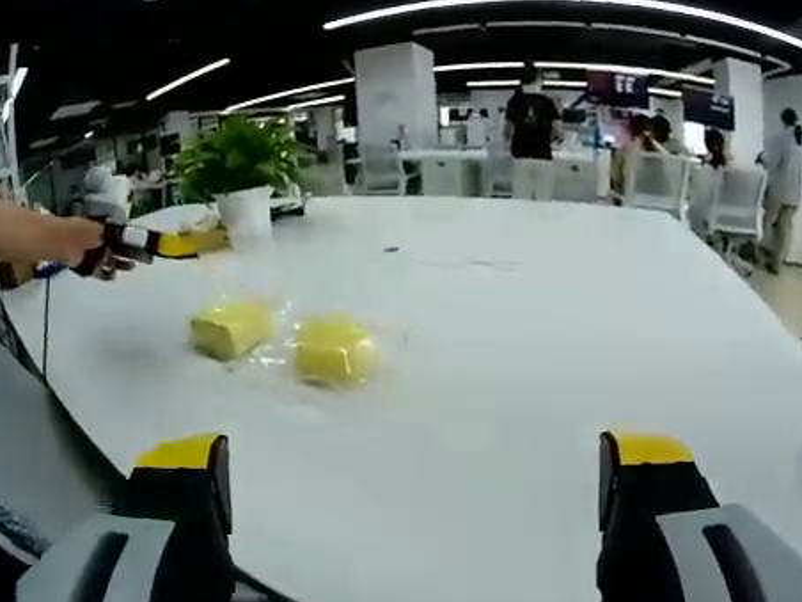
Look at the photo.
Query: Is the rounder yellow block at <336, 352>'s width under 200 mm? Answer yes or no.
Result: yes
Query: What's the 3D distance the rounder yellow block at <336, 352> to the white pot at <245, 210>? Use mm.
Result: 676 mm or so.
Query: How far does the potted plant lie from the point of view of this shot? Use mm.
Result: I'd estimate 826 mm.
